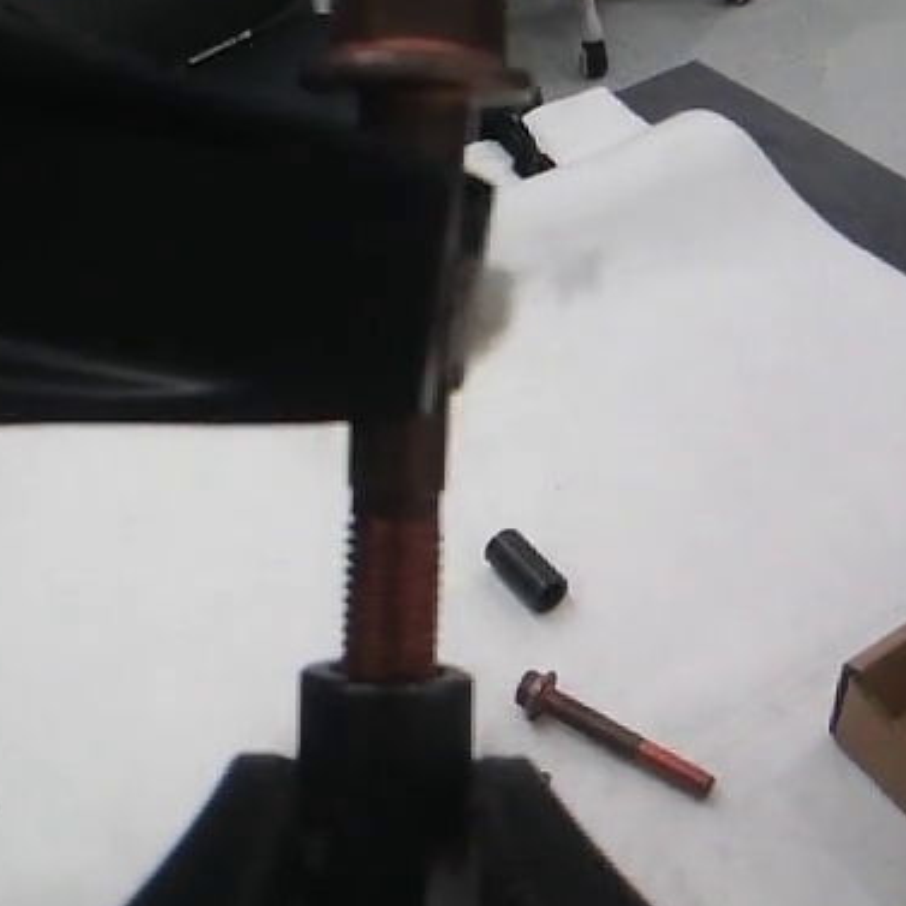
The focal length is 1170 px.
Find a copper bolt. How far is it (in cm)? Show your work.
Position in the image: (539, 698)
Edge pixels: (520, 685), (714, 782)
Span in pixels = √((714 - 520)² + (782 - 685)²) = 217 px
Real span ≈ 7.3 cm
Distance = focal length × real span / span in pixels = 1170 × 7.3 / 217 = 39.4 cm
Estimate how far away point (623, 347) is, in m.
0.57
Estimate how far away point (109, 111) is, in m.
0.09
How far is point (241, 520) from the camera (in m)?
0.52
